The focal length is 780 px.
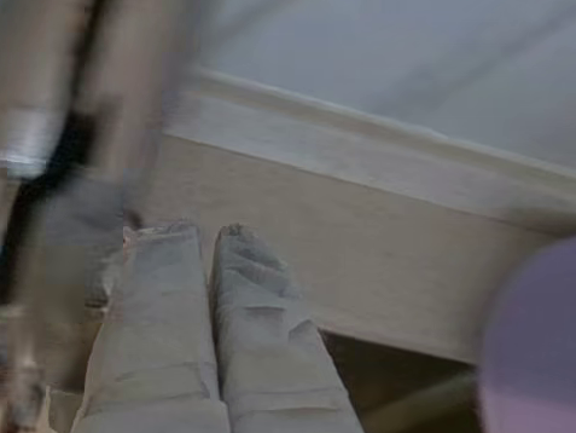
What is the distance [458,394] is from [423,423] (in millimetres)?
49

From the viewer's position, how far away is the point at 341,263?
44.7cm

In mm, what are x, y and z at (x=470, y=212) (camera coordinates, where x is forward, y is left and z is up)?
(489, -104, 1)

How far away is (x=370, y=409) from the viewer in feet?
1.734

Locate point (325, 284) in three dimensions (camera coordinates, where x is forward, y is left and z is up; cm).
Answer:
(43.9, -1.9, -3.8)

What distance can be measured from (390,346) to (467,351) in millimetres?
48

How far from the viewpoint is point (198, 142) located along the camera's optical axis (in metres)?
0.434

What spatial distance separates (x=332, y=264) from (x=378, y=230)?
0.037 meters

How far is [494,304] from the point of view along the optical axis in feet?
1.539

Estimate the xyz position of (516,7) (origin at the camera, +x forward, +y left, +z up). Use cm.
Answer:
(36.4, -9.3, 8.7)

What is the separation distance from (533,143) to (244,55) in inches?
6.39

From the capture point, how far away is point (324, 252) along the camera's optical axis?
1.461 ft

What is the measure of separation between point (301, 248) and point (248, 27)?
0.129 m

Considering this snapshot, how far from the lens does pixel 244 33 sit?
0.372 metres

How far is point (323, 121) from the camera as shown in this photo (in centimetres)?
41.9

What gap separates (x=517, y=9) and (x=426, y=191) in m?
0.133

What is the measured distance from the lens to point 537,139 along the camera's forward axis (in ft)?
1.445

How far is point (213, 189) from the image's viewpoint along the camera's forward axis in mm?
432
